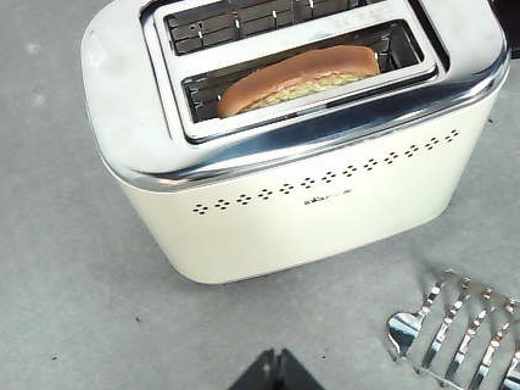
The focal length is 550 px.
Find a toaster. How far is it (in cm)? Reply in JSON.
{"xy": [308, 178], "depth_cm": 32.5}
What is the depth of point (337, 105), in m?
0.306
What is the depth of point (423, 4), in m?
0.329
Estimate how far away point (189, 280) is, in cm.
47.5
